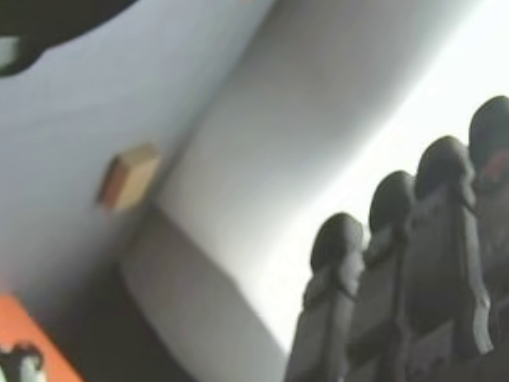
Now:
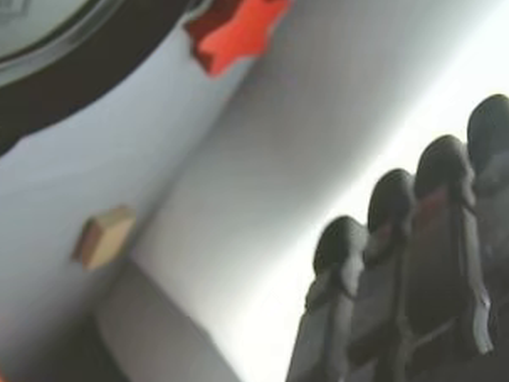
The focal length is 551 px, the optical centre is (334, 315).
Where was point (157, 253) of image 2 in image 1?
[182, 197]
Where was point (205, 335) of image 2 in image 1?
[231, 282]
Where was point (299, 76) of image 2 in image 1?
[332, 0]
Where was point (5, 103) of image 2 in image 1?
[29, 10]
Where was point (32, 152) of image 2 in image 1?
[57, 69]
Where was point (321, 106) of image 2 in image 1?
[355, 33]
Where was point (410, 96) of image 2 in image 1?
[451, 19]
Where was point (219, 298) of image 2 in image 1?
[245, 244]
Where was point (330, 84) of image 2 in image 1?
[364, 8]
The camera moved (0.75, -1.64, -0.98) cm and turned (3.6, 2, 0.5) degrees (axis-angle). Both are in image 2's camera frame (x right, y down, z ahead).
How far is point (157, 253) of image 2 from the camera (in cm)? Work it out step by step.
Same point in image 1: (182, 197)
Lens distortion: small
Corrected for the turn = (182, 197) rotated by (-3.6, -2, -0.5) degrees = (162, 233)
Parallax in y = 233 - 253 = -20 px
Pixels from centre = 233 - 315 = -82 px
Depth = (focal length · move down - pixels from centre · move ahead) / parallax = (551 · (-1.64) - (-82) · (-0.98)) / (-20) = (-903.64 - 80.36) / (-20) = -984 / (-20) = 49.2 cm
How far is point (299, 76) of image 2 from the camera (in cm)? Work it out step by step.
Same point in image 1: (332, 0)
Lens distortion: small
Corrected for the turn = (332, 0) rotated by (-3.6, -2, -0.5) degrees = (311, 44)
Parallax in y = 44 - 76 = -32 px
Pixels from centre = 44 - 315 = -271 px
Depth = (focal length · move down - pixels from centre · move ahead) / parallax = (551 · (-1.64) - (-271) · (-0.98)) / (-32) = (-903.64 - 265.58) / (-32) = -1169.22 / (-32) = 36.5 cm
